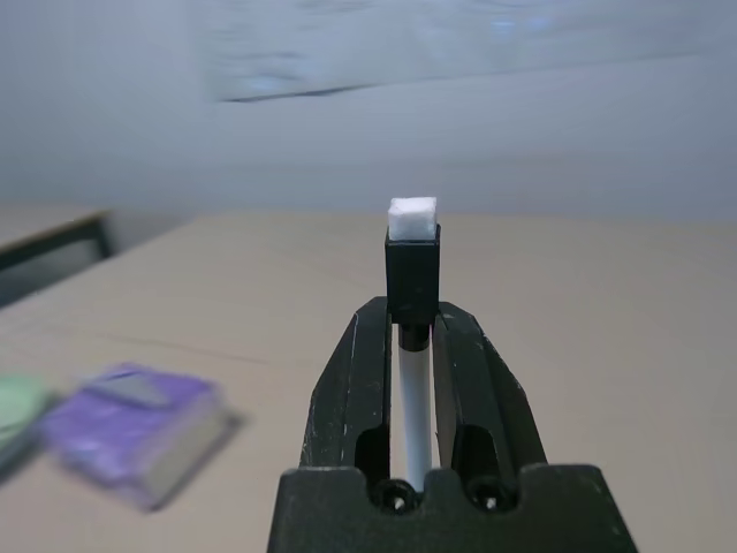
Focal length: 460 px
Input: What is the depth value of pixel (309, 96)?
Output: About 1376 mm
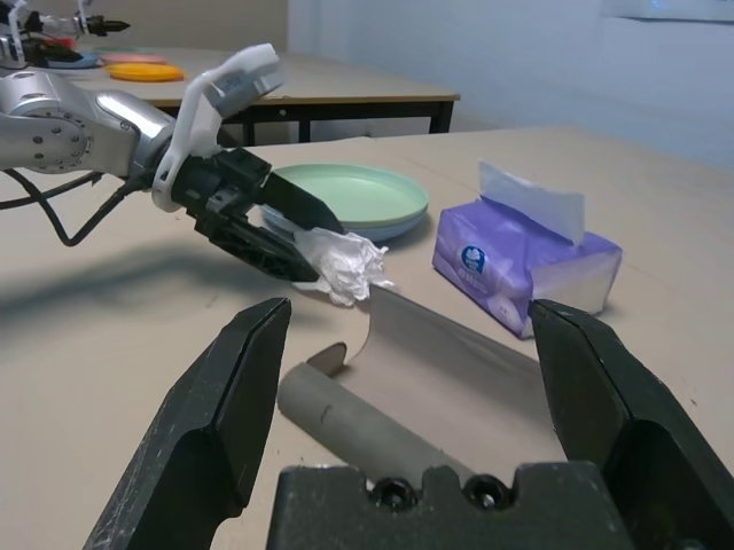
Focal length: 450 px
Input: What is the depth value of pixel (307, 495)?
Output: About 61 mm
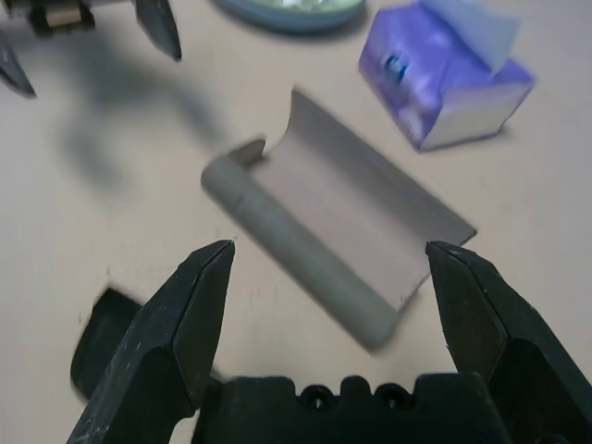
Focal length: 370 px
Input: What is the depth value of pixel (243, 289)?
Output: About 221 mm
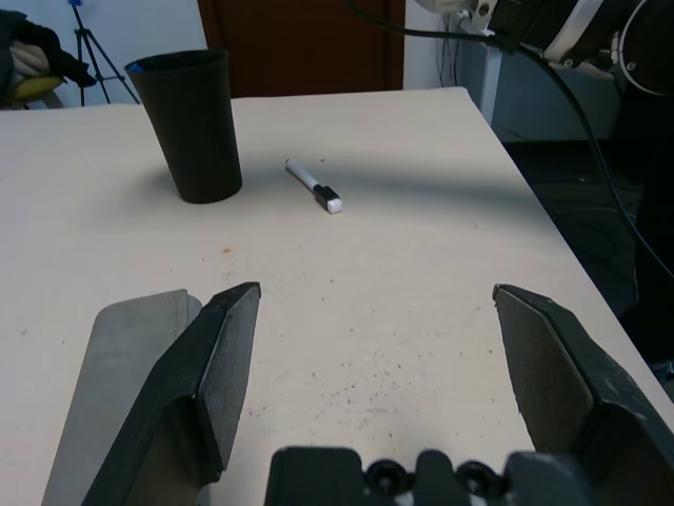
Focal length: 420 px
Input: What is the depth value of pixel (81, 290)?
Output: About 284 mm
